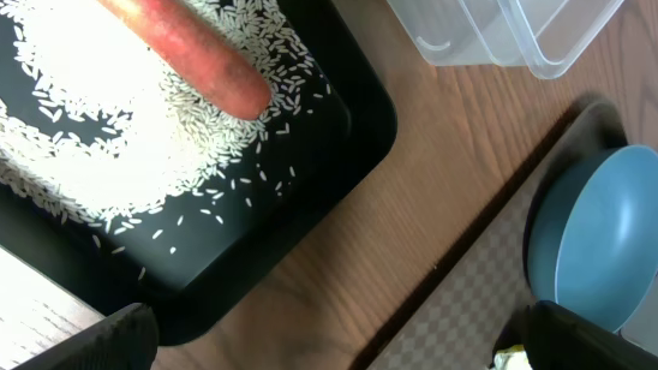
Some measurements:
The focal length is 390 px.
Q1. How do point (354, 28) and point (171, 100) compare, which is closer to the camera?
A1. point (171, 100)

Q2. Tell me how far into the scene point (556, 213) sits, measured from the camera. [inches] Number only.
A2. 13.4

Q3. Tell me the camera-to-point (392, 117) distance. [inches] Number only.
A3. 9.2

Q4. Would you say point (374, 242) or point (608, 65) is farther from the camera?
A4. point (608, 65)

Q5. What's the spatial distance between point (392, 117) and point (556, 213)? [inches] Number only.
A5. 8.2

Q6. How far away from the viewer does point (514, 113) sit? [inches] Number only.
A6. 13.4

